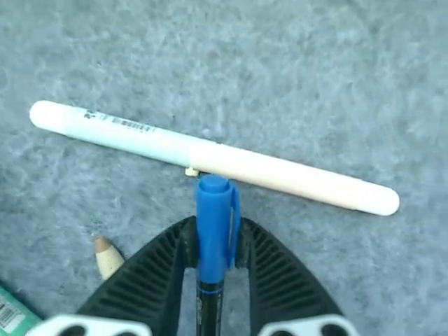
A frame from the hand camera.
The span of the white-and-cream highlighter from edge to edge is 1.2cm.
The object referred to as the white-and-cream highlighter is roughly 14.4cm long.
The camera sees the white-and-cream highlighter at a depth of 11.7cm.
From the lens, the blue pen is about 10.8cm away.
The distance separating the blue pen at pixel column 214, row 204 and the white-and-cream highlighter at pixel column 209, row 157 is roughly 1.9cm.
